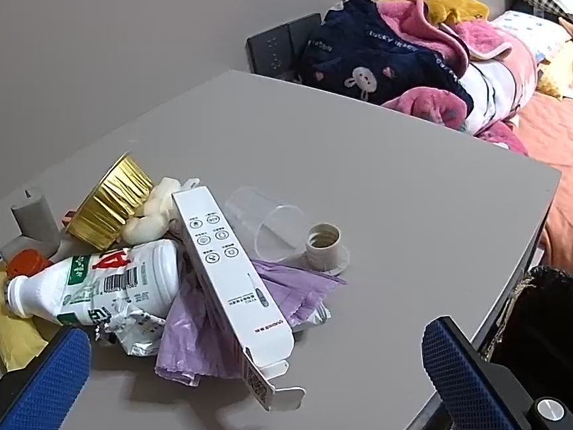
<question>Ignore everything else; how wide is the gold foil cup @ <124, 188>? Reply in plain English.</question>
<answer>roughly 1.3 inches</answer>
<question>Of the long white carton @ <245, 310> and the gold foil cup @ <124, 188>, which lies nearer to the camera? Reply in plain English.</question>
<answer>That's the long white carton.</answer>
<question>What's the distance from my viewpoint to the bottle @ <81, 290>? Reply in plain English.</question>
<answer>It's 10.1 inches away.</answer>
